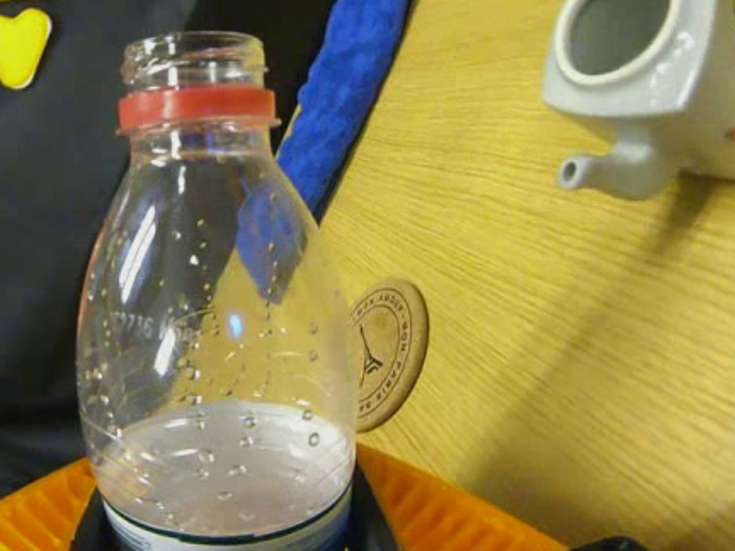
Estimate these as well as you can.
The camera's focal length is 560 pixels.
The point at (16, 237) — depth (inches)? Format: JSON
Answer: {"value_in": 20.7}
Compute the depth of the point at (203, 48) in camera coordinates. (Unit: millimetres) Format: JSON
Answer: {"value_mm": 84}
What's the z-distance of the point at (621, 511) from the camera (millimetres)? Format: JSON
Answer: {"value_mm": 147}
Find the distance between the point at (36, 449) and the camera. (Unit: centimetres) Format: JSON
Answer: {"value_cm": 65.9}
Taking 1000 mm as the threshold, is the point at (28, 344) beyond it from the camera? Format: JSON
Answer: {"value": false}
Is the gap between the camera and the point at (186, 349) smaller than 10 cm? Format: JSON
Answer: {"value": true}
